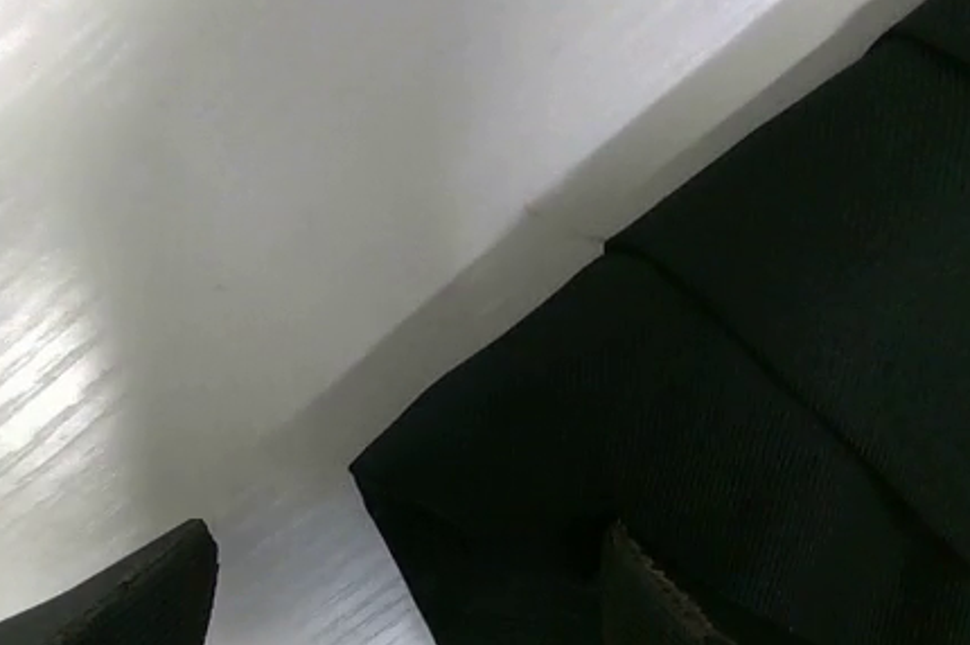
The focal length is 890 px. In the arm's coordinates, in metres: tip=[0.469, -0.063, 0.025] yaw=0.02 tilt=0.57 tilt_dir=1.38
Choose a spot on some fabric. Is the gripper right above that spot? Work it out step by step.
Fabric: at (851, 382)
Going straight down, the gripper lands at: (400, 530)
Gap right in the picture: about 0.064 m
Gap up in the picture: about 0.030 m
Picture right, in the arm's axes = (cos(yaw), sin(yaw)) = (cos(0.02), sin(0.02)) = (1.000, 0.020)
Picture up, in the arm's axes = (-sin(yaw), cos(yaw)) = (-0.020, 1.000)
Move = gap right * picture right + gap up * picture up = 0.064 * (1.000, 0.020) + 0.030 * (-0.020, 1.000) = (0.063, 0.031) m
Goal = tip + move = (0.469, -0.063) + (0.063, 0.031) = (0.532, -0.032) m
Distance to move = sqrt(0.063^2 + 0.031^2) = 0.070 m
Lined up (within 0.02 m)? 0.070 >= 0.02, so no
